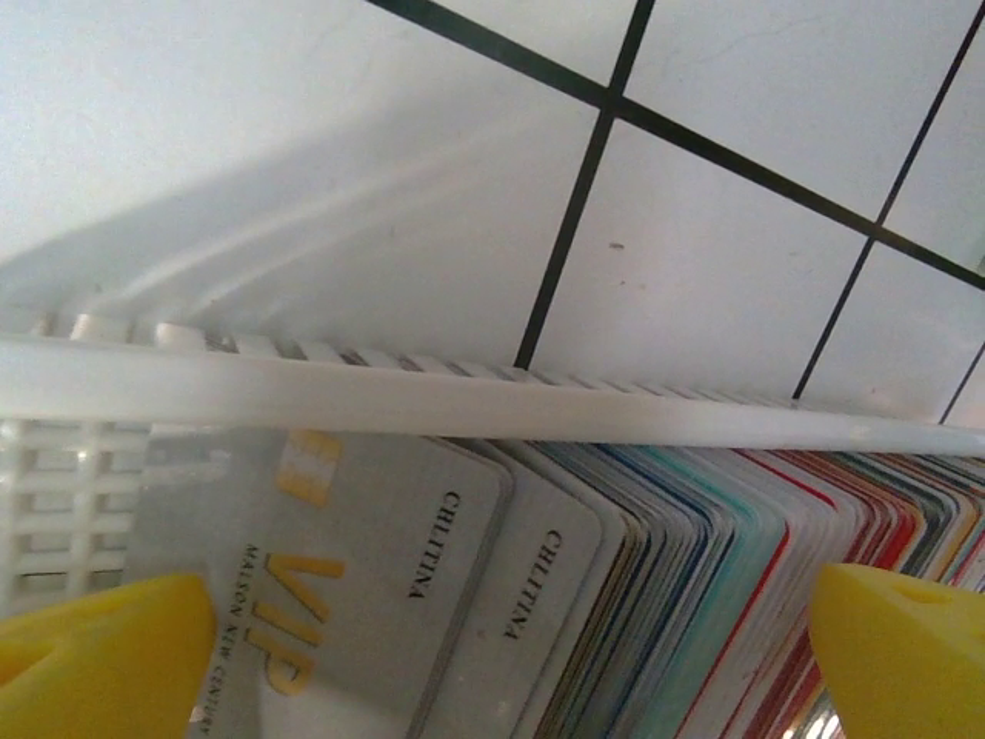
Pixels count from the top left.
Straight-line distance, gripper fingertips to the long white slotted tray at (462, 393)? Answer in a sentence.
Right now, the long white slotted tray at (462, 393) is 3.9 centimeters from the gripper tips.
